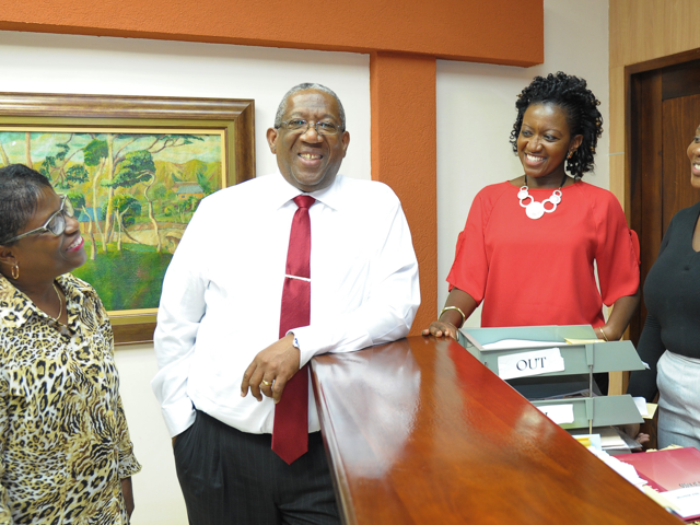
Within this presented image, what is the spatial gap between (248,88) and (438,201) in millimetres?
1191

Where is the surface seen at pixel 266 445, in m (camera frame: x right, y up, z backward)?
(-0.20, -0.44, -1.57)

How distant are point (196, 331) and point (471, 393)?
91cm

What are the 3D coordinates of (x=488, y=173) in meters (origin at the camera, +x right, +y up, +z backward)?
(0.81, 0.52, -3.76)

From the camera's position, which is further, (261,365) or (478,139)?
(478,139)

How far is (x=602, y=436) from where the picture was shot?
136cm

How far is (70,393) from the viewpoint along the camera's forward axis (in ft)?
4.76

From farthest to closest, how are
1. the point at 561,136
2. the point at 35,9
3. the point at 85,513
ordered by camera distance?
the point at 35,9 → the point at 561,136 → the point at 85,513

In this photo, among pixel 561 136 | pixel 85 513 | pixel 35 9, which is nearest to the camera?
pixel 85 513

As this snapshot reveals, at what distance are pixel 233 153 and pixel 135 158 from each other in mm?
461

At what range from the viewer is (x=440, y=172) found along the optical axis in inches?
144

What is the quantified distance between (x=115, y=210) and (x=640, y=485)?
2.77 meters

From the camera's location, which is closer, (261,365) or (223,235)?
(261,365)

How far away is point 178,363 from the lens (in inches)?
67.7

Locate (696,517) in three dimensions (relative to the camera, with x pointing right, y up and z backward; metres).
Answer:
(0.57, -0.42, -1.02)

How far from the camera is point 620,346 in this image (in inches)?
53.4

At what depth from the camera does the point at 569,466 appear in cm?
75

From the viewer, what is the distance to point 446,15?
3450mm

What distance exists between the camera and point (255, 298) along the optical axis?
159 centimetres

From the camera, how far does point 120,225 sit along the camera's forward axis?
3.24 m

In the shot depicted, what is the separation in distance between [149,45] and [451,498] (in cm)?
305

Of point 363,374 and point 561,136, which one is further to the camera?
point 561,136

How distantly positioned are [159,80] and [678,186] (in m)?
2.89
